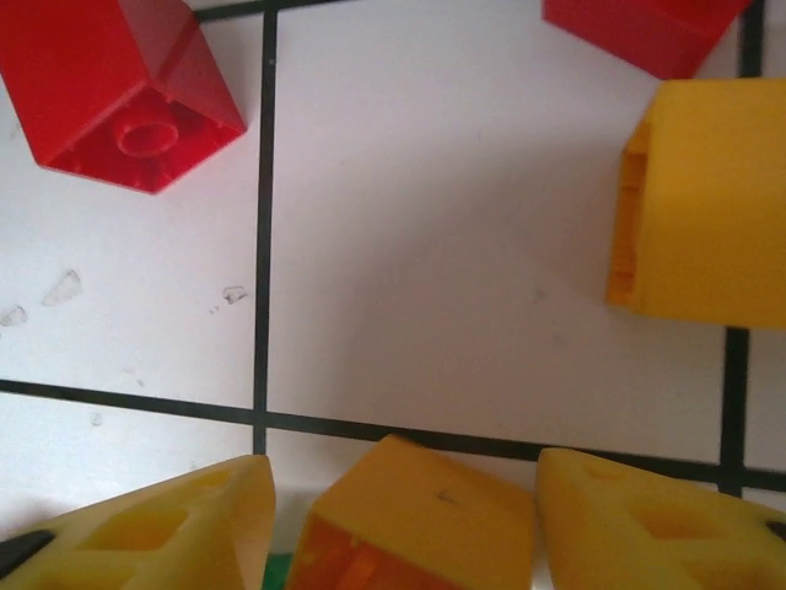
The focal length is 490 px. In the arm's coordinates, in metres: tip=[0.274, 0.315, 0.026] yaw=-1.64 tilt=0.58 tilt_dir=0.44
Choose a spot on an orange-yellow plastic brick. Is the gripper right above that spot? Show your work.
Orange-yellow plastic brick: at (424, 516)
Spot straight below the gripper: (403, 479)
Gap right in the image ≈ 0.008 m
Gap up in the image ≈ 0.000 m
Image right, in the arm's axes = (cos(yaw), sin(yaw)) = (cos(-1.64), sin(-1.64)) = (-0.069, -0.998)
Image up, in the arm's axes = (-sin(yaw), cos(yaw)) = (0.998, -0.069)
Move = gap right · image right + gap up · image up = 0.008 · (-0.069, -0.998) + 0.000 · (0.998, -0.069) = (-0.001, -0.008) m
New position = tip + move = (0.274, 0.315) + (-0.001, -0.008) = (0.273, 0.307) m
Length of the move = √((-0.001)² + (-0.008)²) = 0.008 m
Lined up (within 0.02 m)? 0.008 < 0.02, so yes
